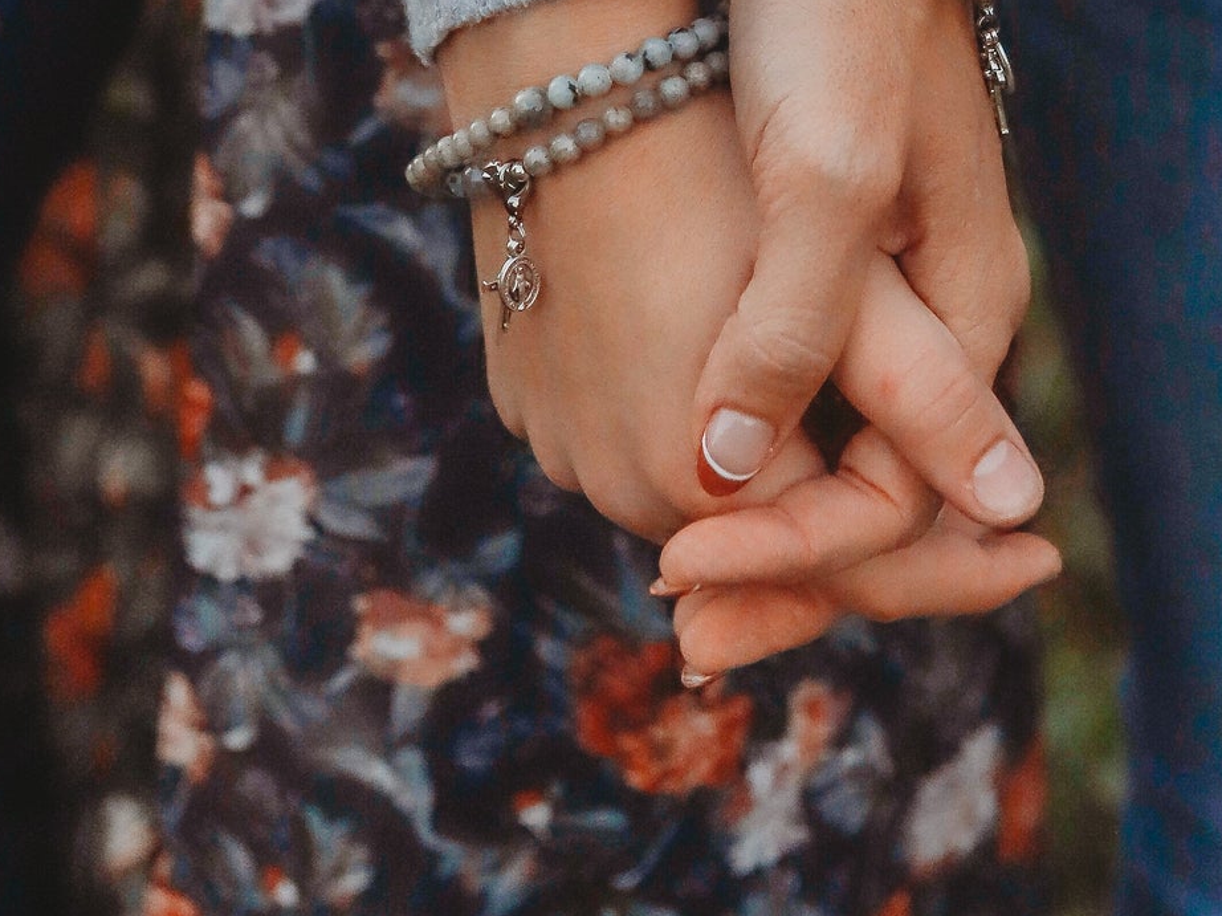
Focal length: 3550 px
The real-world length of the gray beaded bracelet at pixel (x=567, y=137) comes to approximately 3in.
